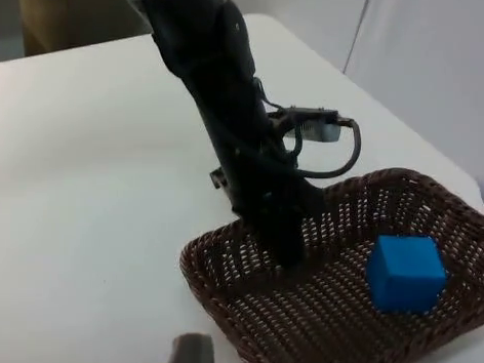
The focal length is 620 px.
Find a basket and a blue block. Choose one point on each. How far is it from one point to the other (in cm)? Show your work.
Basket: pixel (328, 324), depth ≈ 61.2 cm
Blue block: pixel (405, 272), depth ≈ 58.4 cm
Difference in the image plane ≈ 8.4 cm
Depth difference = 61.2 − 58.4 = 2.8 cm
Straight-line distance = √(difference in the image plane² + depth difference²) = √(8.4² + 2.8²) = 8.9 cm
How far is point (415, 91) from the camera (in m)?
0.861
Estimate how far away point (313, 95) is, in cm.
91.9
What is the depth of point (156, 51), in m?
0.973
